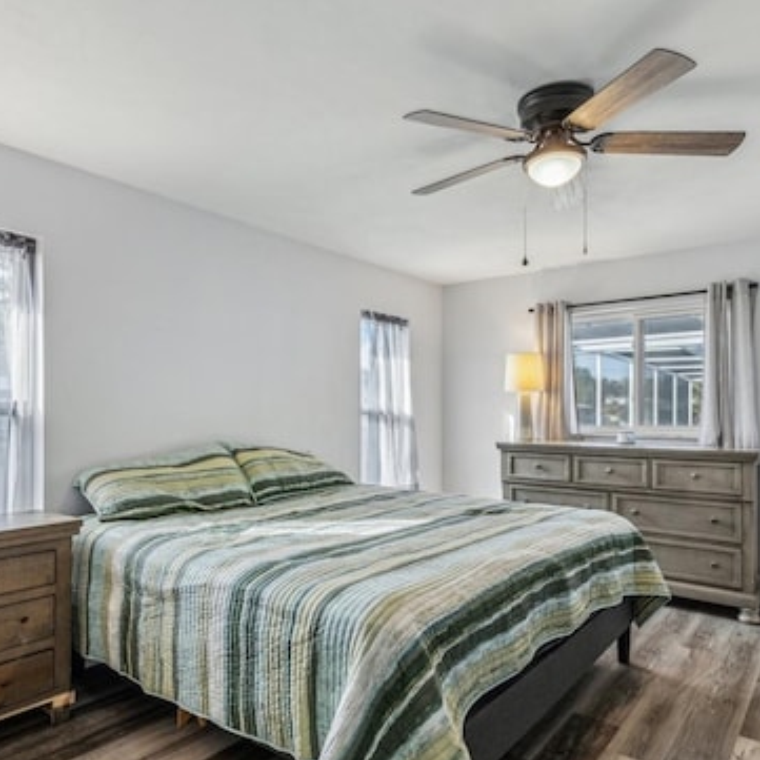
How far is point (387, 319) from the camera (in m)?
5.00
